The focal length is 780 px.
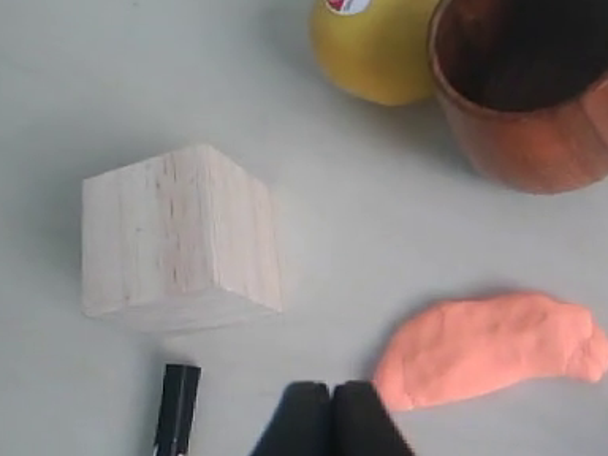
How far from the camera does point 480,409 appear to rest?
29.6 cm

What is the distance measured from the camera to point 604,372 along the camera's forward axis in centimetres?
28.1

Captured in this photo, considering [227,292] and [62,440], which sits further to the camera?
[62,440]

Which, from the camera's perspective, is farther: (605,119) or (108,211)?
(108,211)

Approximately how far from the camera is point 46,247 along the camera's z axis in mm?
413

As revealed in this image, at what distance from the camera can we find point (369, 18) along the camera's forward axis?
0.31 m

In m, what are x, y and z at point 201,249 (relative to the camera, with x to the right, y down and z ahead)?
(-0.039, 0.008, 0.299)

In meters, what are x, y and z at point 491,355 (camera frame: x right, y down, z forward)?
(0.070, 0.048, 0.290)

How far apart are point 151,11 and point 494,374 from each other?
27.5 cm

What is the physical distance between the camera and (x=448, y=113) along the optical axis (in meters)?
0.27

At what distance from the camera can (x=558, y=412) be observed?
28.4cm

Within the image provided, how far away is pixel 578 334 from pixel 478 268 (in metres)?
0.05

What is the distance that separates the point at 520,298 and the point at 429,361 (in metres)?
0.04

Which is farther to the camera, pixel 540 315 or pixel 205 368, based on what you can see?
pixel 205 368

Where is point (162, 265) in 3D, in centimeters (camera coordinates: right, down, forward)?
(-5.5, 1.4, 30.4)

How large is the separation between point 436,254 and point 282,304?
0.236 feet

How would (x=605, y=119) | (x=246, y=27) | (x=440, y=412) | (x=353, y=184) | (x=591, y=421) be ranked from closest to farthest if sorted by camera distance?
(x=605, y=119) < (x=591, y=421) < (x=440, y=412) < (x=353, y=184) < (x=246, y=27)

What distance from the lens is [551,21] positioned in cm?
28.4

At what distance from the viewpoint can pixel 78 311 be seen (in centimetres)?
39.1

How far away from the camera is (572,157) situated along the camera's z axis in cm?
26.0

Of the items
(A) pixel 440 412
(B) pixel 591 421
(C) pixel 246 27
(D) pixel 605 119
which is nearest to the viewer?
(D) pixel 605 119

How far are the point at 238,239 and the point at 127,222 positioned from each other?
45 mm

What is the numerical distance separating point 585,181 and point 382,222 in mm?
89
